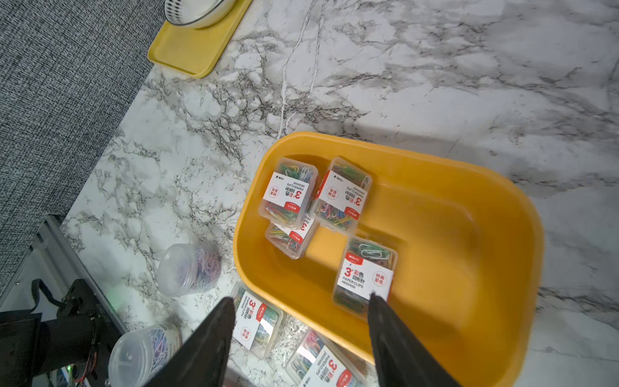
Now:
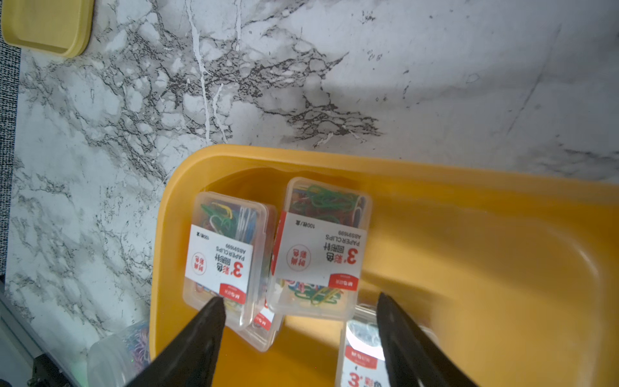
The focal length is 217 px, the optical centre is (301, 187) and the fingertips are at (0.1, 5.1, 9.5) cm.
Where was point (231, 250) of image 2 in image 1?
[296, 185]
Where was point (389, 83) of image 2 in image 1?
[389, 129]
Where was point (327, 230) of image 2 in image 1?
[348, 185]
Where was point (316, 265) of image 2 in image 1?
[340, 199]
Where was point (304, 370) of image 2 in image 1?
[313, 283]
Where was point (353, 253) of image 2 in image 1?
[358, 200]
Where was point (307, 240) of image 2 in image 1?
[338, 186]
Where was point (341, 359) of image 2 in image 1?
[343, 260]
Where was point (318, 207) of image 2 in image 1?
[345, 174]
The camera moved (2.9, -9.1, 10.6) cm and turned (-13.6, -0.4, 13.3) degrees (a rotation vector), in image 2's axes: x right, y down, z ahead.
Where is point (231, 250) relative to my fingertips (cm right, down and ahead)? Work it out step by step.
In image 1: (296, 185)
Lens distortion: small
Corrected for the turn = (296, 185) rotated by (13.6, 0.4, -13.3) degrees = (291, 134)
Disparity in y = 134 - 250 = -116 px
Pixels from centre = 134 - 187 = -53 px
Depth = (focal length × move down - pixels from centre × move ahead) / disparity = (217 × (-9.1) - (-53) × 10.6) / (-116) = (-1974.7 - (-561.8)) / (-116) = -1412.9 / (-116) = 12.2 cm
Right of the camera ≈ -3.9 cm
Down from the camera ≈ 3.3 cm
Offset = (right, down, depth) - fingertips = (-3.9, 3.3, 12.2) - (0.1, 5.1, 9.5) = (-4.0, -1.8, 2.7) cm
Between the fingers? no
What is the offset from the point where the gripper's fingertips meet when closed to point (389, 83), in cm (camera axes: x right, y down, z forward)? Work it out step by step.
In image 1: (389, 129)
Lens distortion: small
Corrected for the turn = (389, 129) rotated by (13.6, 0.4, -13.3) degrees = (377, 47)
Disparity in y = 47 - 83 = -36 px
Pixels from centre = 47 - 187 = -140 px
Depth = (focal length × move down - pixels from centre × move ahead) / disparity = (217 × (-9.1) - (-140) × 10.6) / (-36) = (-1974.7 - (-1484)) / (-36) = -490.7 / (-36) = 13.6 cm
Right of the camera ≈ 5.6 cm
Down from the camera ≈ -6.1 cm
Offset = (right, down, depth) - fingertips = (5.6, -6.1, 13.6) - (0.1, 5.1, 9.5) = (5.5, -11.2, 4.1) cm
Between the fingers? no
